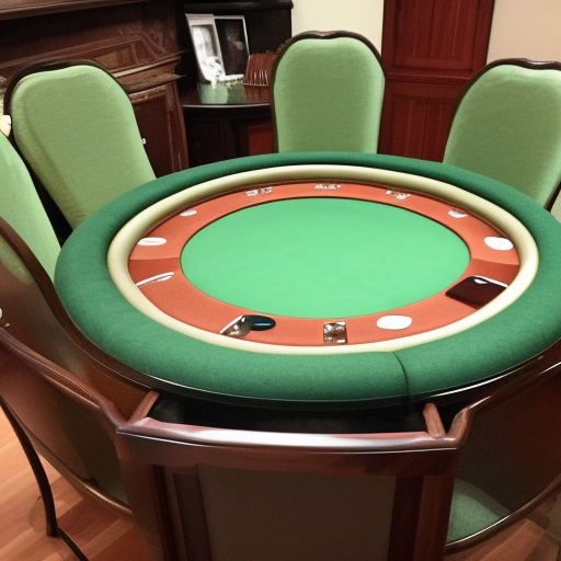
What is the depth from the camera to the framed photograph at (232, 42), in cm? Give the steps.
Edges: (228, 15), (238, 75)
True span parallel to the image plane ≈ 37.8 cm
Span in pixels = √((238 − 228)² + (75 − 15)²) = 61 px
Focal length ≈ 560 px
Depth = focal length × true span / span in pixels = 560 × 37.8 / 61 = 347.0 cm
